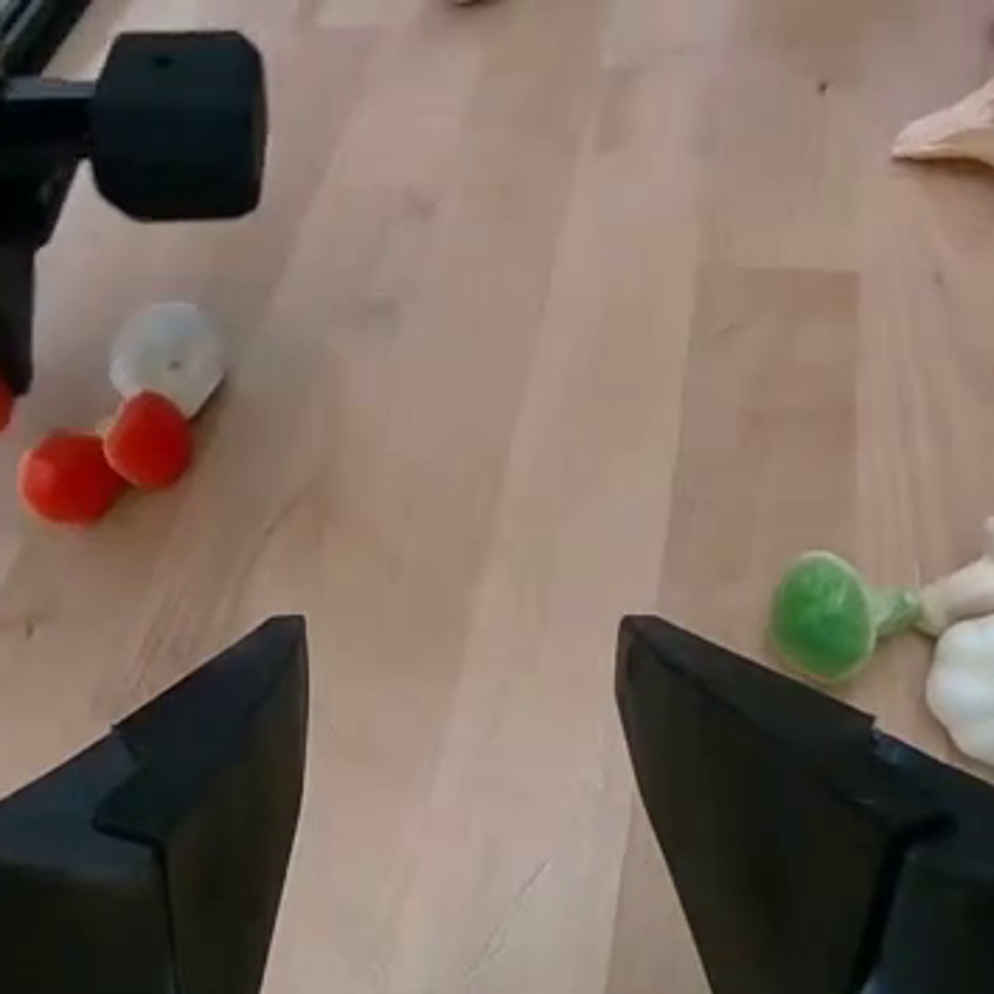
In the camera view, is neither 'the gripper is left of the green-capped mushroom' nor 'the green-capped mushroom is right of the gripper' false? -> yes
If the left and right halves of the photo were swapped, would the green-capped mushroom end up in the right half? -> no
